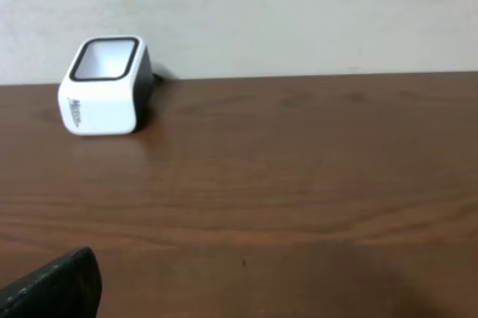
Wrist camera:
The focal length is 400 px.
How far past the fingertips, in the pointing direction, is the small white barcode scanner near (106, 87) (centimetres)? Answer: 35.2
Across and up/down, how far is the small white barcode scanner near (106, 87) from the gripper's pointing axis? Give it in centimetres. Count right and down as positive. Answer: [-21.0, 6.2]
